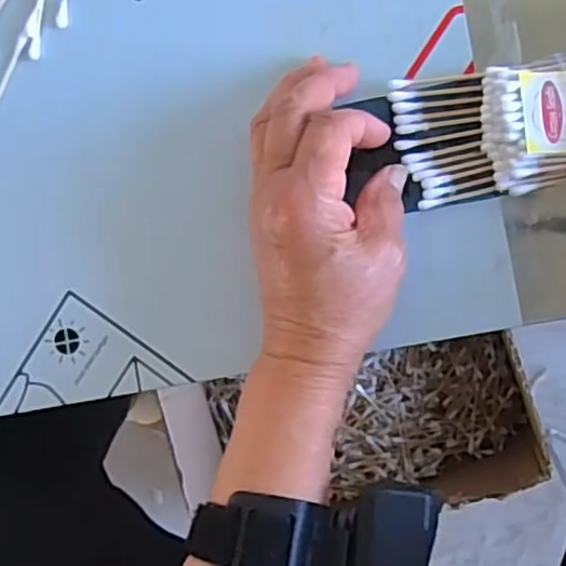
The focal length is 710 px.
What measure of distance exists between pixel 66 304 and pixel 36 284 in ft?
0.065

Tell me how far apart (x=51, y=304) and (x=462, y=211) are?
0.732 ft

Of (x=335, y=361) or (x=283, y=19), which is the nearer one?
(x=335, y=361)

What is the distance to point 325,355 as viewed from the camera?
30.7cm

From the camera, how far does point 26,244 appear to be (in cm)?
39.2

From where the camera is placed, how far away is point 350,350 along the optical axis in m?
0.312

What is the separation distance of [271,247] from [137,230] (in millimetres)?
105

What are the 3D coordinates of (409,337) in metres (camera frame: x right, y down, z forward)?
(0.066, 0.028, 0.362)

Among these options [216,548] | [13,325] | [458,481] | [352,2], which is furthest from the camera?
[458,481]

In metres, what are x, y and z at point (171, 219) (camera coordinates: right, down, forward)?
(-0.058, -0.034, 0.378)

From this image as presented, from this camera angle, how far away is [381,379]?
0.731 m

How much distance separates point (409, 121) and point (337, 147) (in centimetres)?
5.9

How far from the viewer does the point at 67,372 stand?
39.3 centimetres

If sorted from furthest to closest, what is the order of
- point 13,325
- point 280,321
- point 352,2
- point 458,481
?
point 458,481, point 13,325, point 352,2, point 280,321

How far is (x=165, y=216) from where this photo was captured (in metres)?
0.378

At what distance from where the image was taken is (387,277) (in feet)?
1.014

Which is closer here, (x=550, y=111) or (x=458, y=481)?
(x=550, y=111)

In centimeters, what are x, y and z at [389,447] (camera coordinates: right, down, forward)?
(10.9, 16.8, 72.6)

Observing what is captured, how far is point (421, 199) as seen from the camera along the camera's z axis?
13.52 inches

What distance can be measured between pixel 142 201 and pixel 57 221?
0.048 metres

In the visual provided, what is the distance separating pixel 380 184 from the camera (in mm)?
332

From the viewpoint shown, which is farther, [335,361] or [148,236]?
[148,236]

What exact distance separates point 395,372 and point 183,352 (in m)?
0.397
